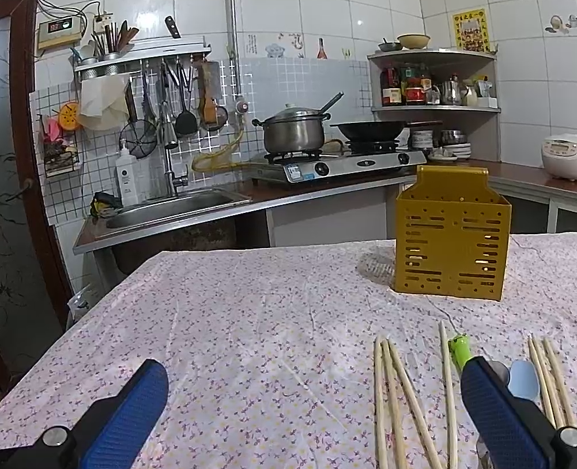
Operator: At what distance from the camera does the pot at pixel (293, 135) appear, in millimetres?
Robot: It's roughly 1340 mm from the lens.
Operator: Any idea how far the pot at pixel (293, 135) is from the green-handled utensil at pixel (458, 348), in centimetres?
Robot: About 114.7 cm.
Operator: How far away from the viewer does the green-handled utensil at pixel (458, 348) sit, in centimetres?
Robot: Approximately 31.8 cm.
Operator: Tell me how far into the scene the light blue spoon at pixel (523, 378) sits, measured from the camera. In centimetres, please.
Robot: Its depth is about 25.6 cm.
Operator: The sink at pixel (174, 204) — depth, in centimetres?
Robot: I'd estimate 129.1 cm.
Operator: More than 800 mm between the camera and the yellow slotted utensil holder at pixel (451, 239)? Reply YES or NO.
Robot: NO.
